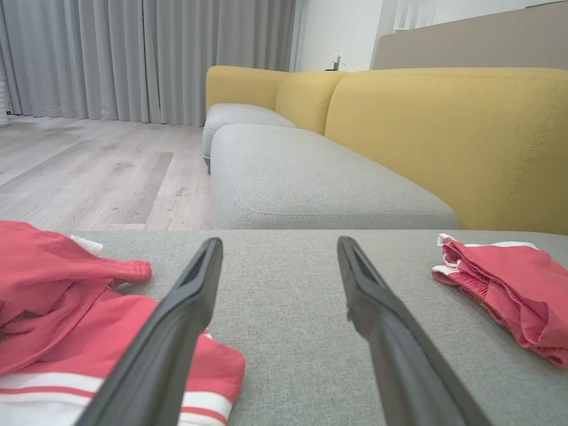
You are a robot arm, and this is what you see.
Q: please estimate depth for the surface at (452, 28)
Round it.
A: Around 119 centimetres.
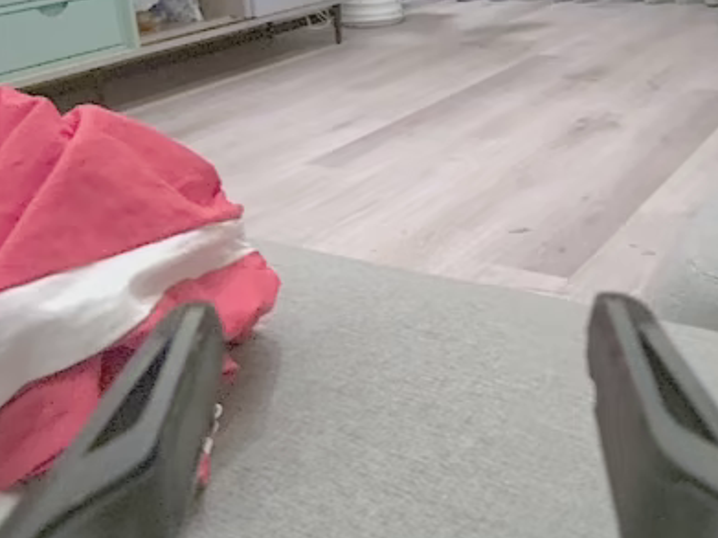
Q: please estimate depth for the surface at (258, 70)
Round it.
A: Around 289 centimetres.
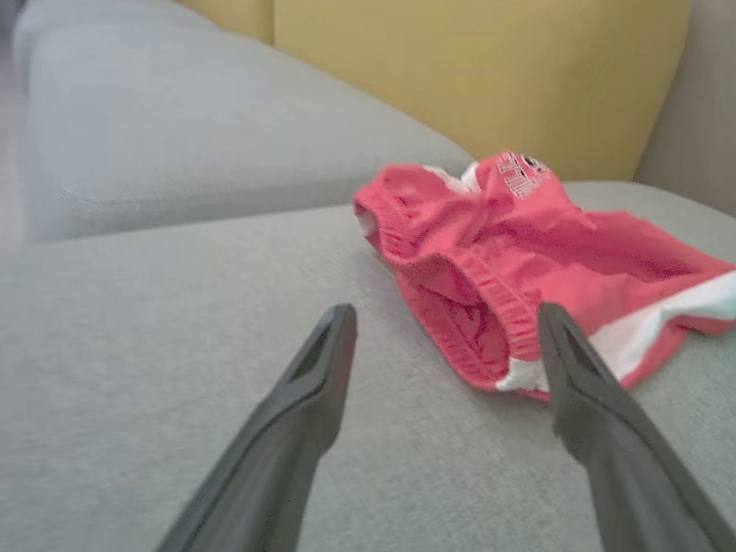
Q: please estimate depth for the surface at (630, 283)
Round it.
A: Around 25 centimetres.
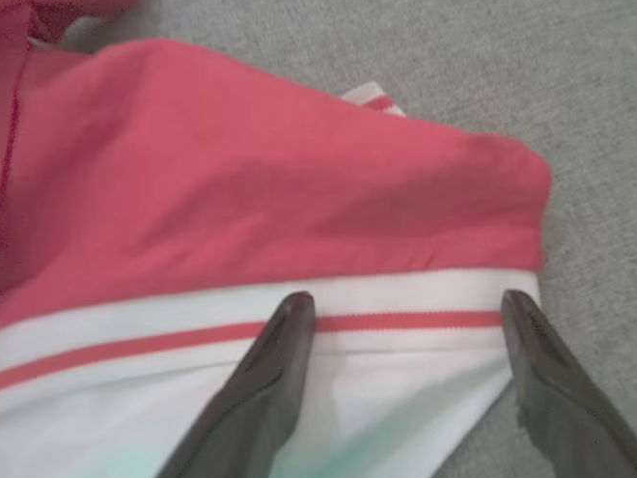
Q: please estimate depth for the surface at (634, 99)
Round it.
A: Around 12 centimetres.
